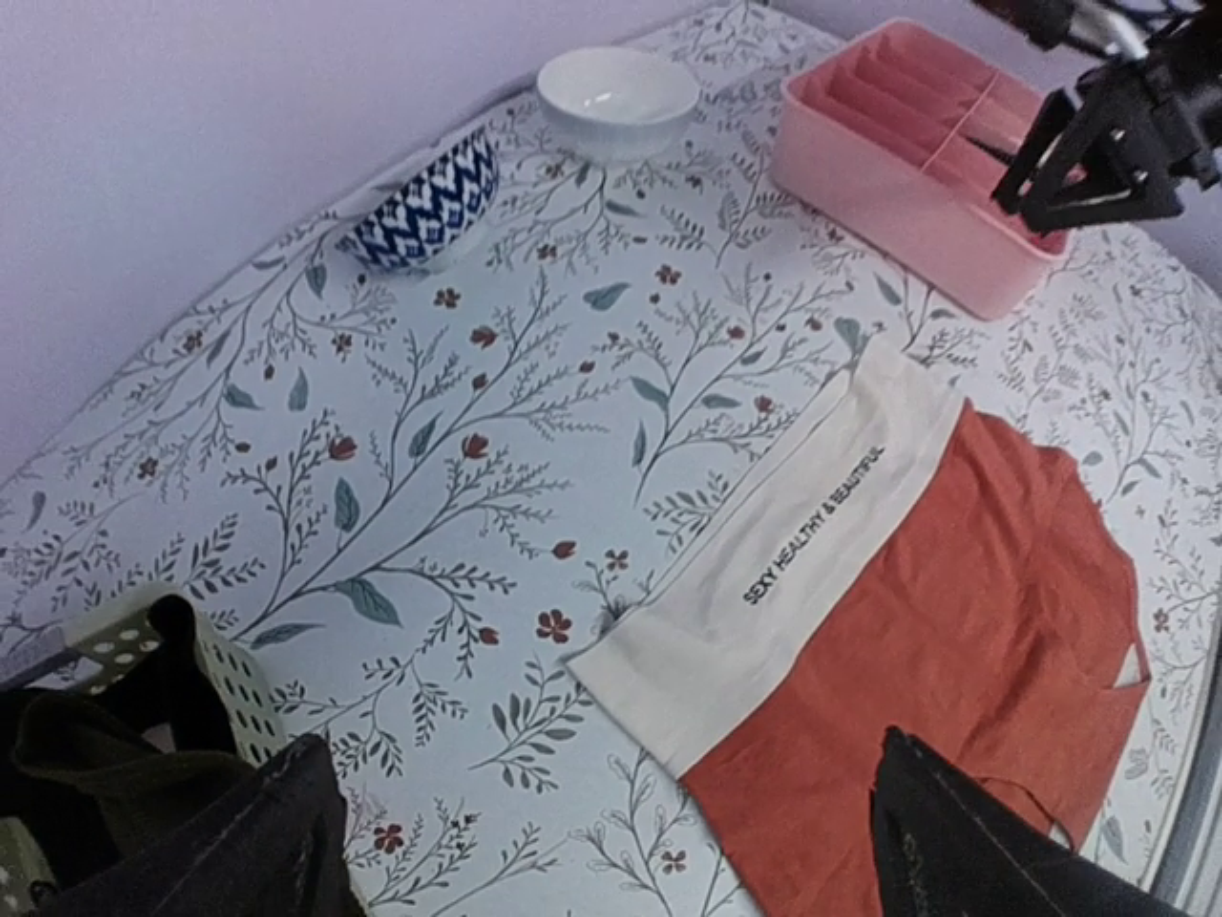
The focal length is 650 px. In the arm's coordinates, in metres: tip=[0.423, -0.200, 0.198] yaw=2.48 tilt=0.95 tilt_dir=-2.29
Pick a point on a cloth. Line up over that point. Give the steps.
Cloth: pixel (913, 572)
Going straight down, the gripper lands at: (576, 778)
Gap right in the picture ≈ 0.182 m
Gap up in the picture ≈ 0.098 m
Picture right, in the arm's axes = (cos(yaw), sin(yaw)) = (cos(2.48), sin(2.48)) = (-0.789, 0.614)
Picture up, in the arm's axes = (-sin(yaw), cos(yaw)) = (-0.614, -0.789)
Move = gap right × picture right + gap up × picture up = 0.182 × (-0.789, 0.614) + 0.098 × (-0.614, -0.789) = (-0.204, 0.034) m
Goal = tip + move = (0.423, -0.200) + (-0.204, 0.034) = (0.219, -0.166) m
Distance to move = √((-0.204)² + 0.034²) = 0.207 m
Lined up before moving (within 0.02 m)? 0.207 ≥ 0.02, so no
